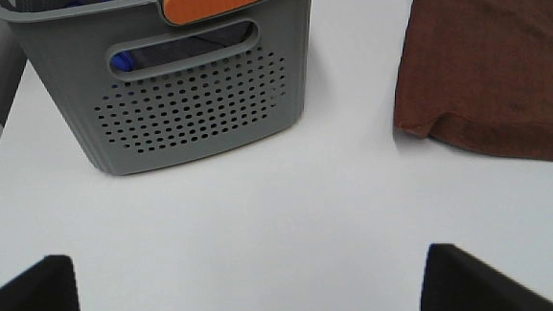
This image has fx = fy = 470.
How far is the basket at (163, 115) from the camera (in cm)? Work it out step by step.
True size ≈ 23.0 cm
Opposite edges: (32, 62), (305, 62)
Size in pixels = 305 − 32 = 273 px
Depth = focal length × true size / size in pixels = 470 × 23.0 / 273 = 39.6 cm
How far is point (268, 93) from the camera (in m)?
0.442
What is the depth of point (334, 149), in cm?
47.6
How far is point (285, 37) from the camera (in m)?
0.401
